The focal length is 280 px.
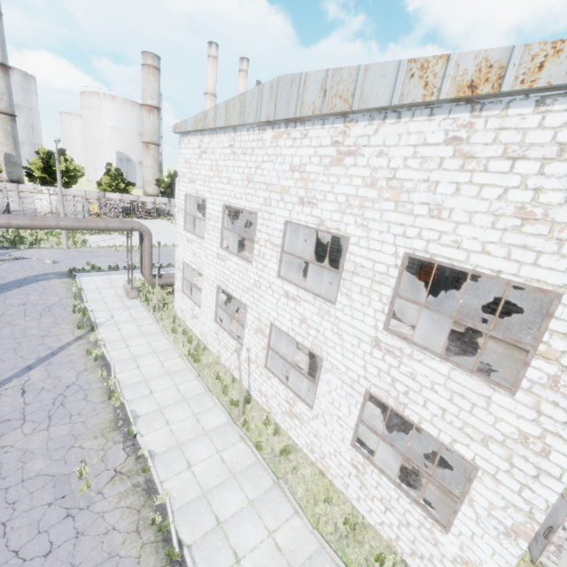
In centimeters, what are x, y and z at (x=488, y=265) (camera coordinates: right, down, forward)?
(400, -35, 554)

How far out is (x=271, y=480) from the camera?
9.15m

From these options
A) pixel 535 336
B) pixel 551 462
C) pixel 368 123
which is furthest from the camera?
pixel 535 336

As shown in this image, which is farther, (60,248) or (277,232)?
(60,248)

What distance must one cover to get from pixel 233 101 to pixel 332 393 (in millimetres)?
11396

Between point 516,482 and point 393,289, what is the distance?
4433 mm

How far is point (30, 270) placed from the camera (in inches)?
885

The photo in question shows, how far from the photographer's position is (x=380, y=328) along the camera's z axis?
7.48 metres

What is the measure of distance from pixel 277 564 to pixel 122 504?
4497 mm

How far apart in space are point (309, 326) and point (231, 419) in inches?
206

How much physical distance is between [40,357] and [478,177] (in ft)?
58.1

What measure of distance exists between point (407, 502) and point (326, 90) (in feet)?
36.5

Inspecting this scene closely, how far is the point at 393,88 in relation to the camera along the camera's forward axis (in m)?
6.30

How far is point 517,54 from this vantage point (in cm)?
470

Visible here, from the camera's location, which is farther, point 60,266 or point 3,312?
point 60,266

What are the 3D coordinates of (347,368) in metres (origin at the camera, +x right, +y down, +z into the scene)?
(1.91, 2.55, 8.45)

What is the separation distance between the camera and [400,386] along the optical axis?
23.7 feet

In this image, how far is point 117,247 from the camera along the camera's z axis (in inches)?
1265

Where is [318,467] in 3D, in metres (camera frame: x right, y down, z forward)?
(1.21, 6.38, 9.84)

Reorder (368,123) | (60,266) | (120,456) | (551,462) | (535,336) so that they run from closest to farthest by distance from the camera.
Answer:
(551,462), (368,123), (120,456), (535,336), (60,266)

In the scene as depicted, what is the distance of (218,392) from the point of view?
12625mm

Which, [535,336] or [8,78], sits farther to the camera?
[8,78]

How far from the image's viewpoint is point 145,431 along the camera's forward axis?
1022 centimetres
